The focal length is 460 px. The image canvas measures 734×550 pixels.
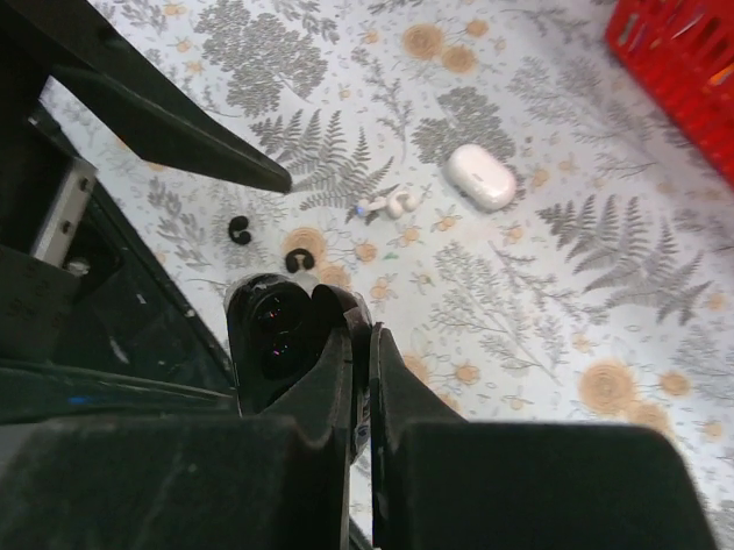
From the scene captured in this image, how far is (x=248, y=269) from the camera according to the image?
423mm

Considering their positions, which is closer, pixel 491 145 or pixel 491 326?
pixel 491 326

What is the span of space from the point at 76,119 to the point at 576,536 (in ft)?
1.854

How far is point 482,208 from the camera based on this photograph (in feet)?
1.370

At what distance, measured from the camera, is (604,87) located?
0.430 meters

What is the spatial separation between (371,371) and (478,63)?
423 mm

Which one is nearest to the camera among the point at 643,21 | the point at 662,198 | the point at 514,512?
the point at 514,512

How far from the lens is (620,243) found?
0.403 meters

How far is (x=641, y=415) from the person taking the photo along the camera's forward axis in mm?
376

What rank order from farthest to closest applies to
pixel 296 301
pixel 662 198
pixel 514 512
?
1. pixel 662 198
2. pixel 296 301
3. pixel 514 512

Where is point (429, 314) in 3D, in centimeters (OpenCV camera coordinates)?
(5.5, 3.5, 40.4)

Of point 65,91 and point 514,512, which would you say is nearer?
point 514,512

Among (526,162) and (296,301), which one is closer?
(296,301)

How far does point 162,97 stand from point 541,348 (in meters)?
0.344

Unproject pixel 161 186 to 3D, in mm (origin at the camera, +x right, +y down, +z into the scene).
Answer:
(-201, -86, 445)

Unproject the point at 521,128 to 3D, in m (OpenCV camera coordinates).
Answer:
(0.145, -0.138, 0.429)

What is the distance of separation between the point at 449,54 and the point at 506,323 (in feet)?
0.878

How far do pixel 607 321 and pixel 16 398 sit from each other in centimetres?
40.4

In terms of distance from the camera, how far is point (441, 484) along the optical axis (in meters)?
0.031

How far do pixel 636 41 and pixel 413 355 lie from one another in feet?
1.100

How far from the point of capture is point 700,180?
0.407 m

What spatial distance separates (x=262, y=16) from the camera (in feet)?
1.548

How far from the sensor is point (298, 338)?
144 mm
